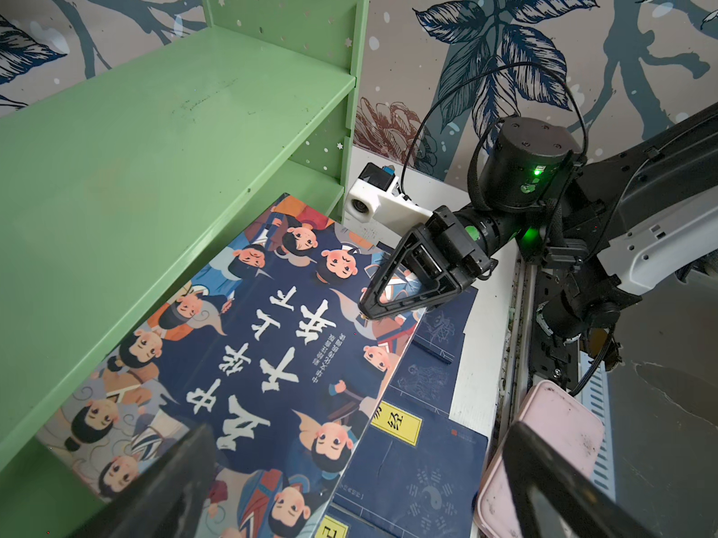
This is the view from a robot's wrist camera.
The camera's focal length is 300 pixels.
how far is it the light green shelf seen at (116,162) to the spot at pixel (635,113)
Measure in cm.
74.8
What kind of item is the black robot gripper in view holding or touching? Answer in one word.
Book
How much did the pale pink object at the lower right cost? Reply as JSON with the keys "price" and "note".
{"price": null, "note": "The price can't be told from the photo."}
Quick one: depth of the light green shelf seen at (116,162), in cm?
21.5
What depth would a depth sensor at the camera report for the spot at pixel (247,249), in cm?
26.8
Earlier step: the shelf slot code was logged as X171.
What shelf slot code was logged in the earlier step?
The shelf slot code logged was X171.
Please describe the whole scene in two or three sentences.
A black robot arm with a gripper reaches toward a dark blue illustrated book with cartoon figures and white Chinese characters on its cover, beside a light green shelf. More dark blue printed items with yellow labels lie underneath, and a pale pink object sits at the lower right. The wall behind is decorated with painted leaves and branches.
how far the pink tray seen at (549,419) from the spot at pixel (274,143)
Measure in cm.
45.3
